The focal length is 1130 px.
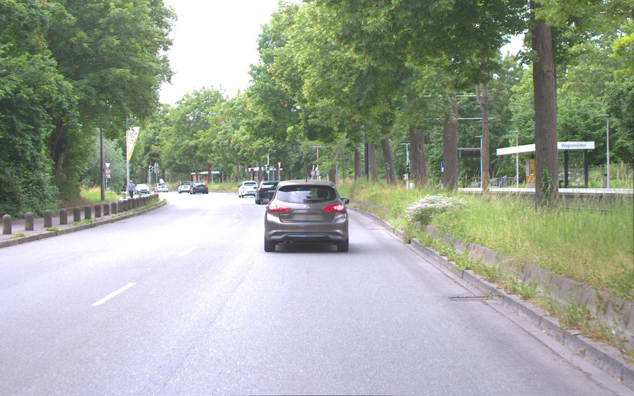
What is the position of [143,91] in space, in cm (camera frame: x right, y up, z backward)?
(-856, 509, -5655)

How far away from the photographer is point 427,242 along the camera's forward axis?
2481 centimetres

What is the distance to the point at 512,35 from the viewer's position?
89.2ft

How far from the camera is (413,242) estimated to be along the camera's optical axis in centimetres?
2684

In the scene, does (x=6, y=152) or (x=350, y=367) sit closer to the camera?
(x=350, y=367)

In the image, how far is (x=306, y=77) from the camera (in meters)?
46.3

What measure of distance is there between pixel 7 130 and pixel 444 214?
17656 millimetres

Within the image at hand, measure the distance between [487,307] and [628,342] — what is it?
4.96 meters

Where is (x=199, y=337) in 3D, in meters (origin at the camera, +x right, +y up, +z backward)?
(-1.15, -1.41, -11.22)

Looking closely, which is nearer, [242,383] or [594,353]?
[242,383]

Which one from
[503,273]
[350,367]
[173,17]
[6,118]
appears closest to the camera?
[350,367]

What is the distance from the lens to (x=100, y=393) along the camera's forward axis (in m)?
8.22

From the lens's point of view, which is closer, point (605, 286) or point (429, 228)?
point (605, 286)

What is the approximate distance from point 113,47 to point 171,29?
627cm

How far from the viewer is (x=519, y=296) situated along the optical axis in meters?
13.7

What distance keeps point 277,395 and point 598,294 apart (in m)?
4.55

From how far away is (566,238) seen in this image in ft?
47.5

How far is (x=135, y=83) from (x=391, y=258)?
3688 cm

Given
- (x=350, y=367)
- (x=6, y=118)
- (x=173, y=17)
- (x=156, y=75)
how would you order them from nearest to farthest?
(x=350, y=367)
(x=6, y=118)
(x=156, y=75)
(x=173, y=17)

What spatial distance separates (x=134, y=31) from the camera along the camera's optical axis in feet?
177

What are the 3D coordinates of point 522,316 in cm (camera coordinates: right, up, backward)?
(237, -139, -1292)

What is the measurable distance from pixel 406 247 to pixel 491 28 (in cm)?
575

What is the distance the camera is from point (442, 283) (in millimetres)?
17066
